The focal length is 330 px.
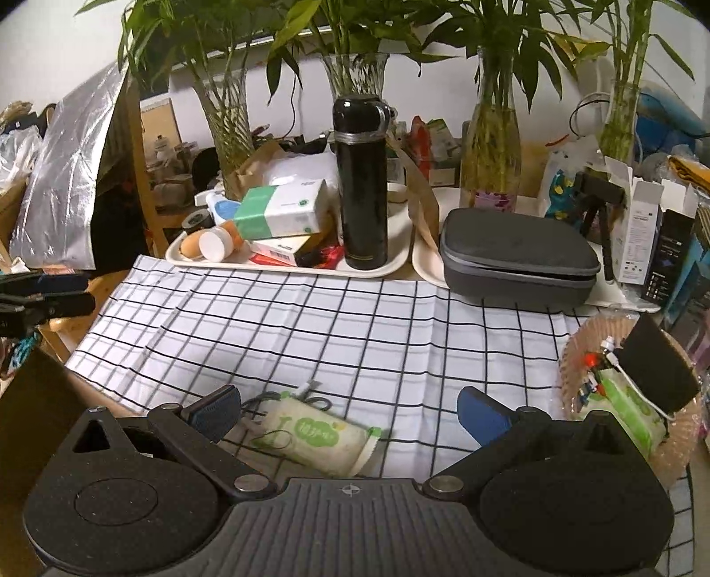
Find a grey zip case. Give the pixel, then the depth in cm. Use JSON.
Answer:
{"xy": [519, 257], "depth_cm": 34.5}

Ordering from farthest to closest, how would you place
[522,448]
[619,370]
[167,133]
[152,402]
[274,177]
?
[167,133], [274,177], [152,402], [619,370], [522,448]

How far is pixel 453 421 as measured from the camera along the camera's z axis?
0.299 metres

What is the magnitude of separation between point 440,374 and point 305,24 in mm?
434

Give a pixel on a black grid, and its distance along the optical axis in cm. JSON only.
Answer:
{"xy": [355, 328], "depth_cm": 40.1}

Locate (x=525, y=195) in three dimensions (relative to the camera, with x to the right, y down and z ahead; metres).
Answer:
(0.370, -0.240, 0.609)

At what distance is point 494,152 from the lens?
45.6cm

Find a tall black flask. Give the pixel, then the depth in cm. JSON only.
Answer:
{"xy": [360, 187], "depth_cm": 39.1}

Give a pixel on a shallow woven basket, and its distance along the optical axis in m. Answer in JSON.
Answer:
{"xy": [577, 350], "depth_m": 0.314}

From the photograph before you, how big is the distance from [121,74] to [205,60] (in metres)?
0.318

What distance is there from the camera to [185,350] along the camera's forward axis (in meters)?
0.394

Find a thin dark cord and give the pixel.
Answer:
(319, 400)

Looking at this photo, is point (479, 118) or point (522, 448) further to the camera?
point (479, 118)

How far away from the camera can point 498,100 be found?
40.5 centimetres

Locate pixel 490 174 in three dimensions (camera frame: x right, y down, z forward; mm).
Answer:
(226, -219, 476)

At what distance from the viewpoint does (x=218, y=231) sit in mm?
479

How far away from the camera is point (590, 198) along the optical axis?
0.391 m

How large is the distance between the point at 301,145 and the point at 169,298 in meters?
0.551

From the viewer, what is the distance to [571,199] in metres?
0.432

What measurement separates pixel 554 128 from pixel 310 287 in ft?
2.882

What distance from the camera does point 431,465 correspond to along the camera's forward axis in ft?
0.884

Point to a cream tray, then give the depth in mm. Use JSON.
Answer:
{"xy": [289, 266], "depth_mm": 482}

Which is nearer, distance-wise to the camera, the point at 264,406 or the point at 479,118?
the point at 264,406
